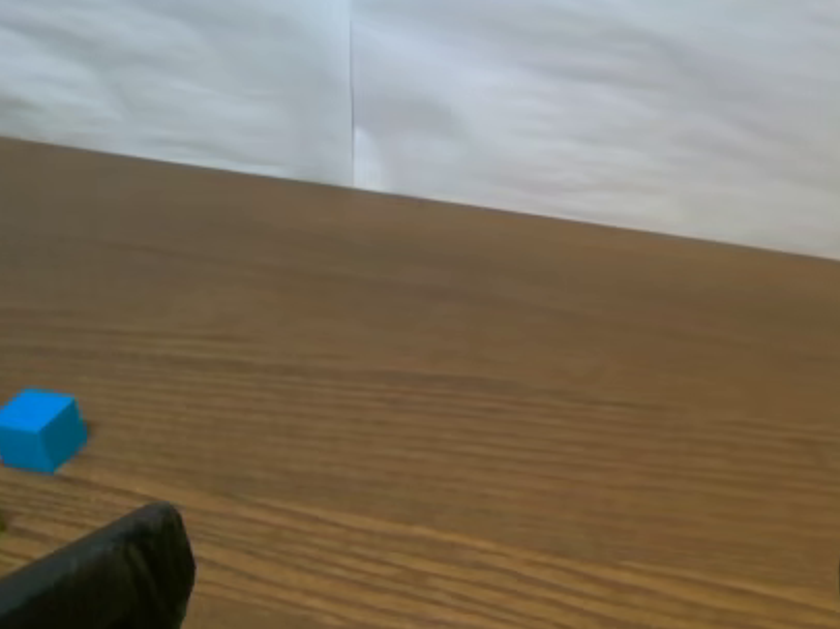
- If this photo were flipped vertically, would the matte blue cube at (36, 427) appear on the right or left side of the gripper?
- Left
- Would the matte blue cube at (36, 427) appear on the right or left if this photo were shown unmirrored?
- Left
